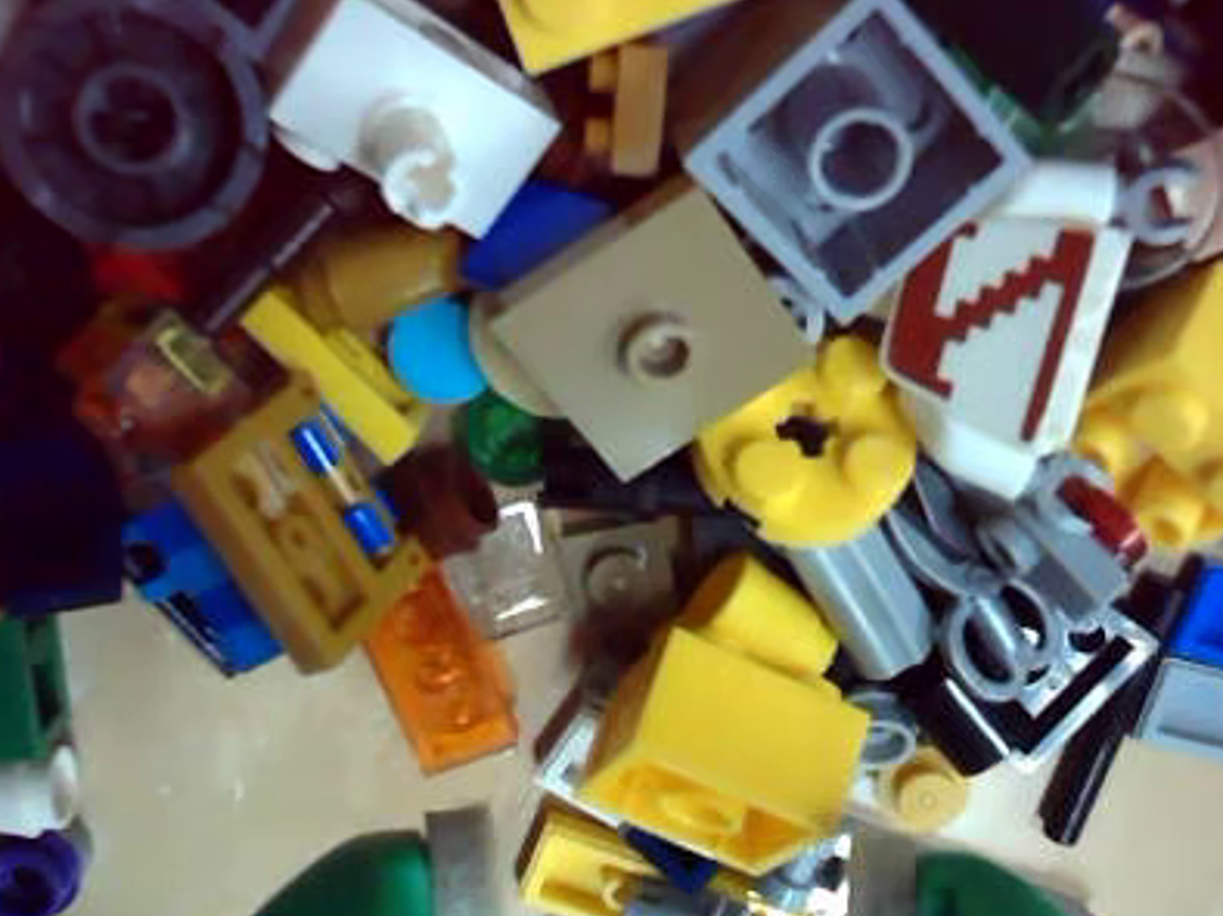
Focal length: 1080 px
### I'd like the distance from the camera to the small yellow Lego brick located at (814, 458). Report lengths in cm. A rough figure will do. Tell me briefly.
Approximately 9 centimeters.

